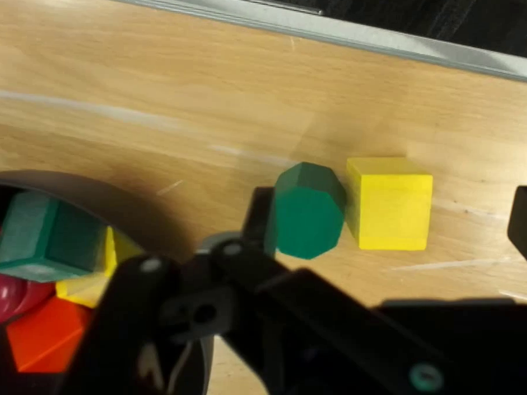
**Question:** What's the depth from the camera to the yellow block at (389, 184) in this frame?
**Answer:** The estimated depth of the yellow block at (389, 184) from the camera is 19.7 cm.

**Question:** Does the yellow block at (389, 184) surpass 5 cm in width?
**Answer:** No.

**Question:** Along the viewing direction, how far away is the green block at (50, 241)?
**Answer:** From the viewpoint of this photo, the green block at (50, 241) is 19.0 cm away.

